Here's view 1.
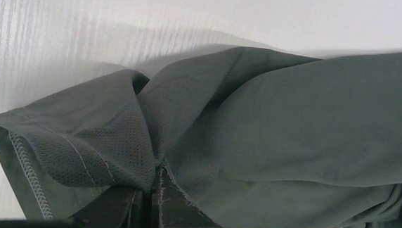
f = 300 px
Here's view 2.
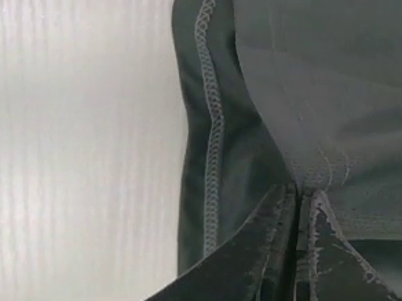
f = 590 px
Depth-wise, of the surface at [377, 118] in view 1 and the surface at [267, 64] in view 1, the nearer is the surface at [267, 64] in view 1.
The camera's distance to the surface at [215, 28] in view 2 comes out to 28 centimeters.
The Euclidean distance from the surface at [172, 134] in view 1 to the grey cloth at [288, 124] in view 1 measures 13 centimeters.
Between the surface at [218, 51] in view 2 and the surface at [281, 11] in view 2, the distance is 4 centimeters.
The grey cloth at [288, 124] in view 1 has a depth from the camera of 27 centimeters.
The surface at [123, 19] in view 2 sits 29 centimeters from the camera.
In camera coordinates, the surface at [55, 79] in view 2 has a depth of 29 centimeters.
